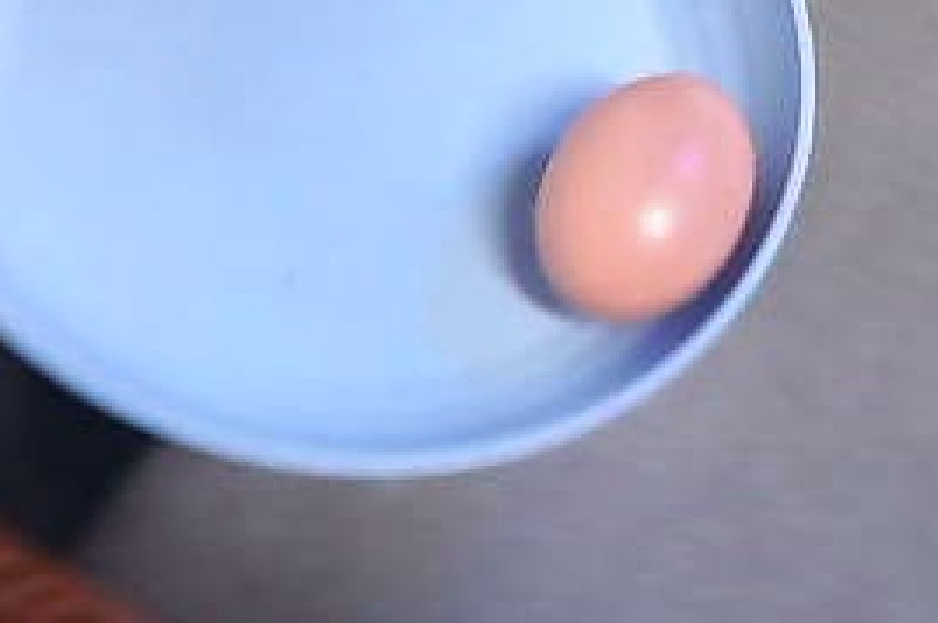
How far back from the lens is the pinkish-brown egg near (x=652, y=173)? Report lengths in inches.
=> 12.9 inches.
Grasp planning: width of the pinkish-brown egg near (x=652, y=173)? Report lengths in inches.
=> 1.8 inches.
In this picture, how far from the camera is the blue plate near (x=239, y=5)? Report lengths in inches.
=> 14.4 inches.
